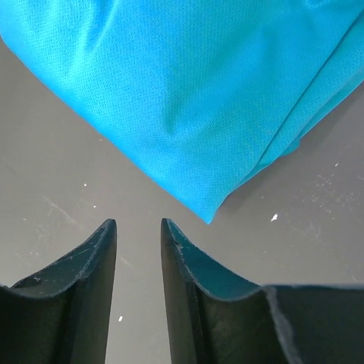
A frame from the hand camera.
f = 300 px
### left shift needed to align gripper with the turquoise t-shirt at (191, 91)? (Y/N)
N

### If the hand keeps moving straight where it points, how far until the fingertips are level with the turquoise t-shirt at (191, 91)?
2.4 inches

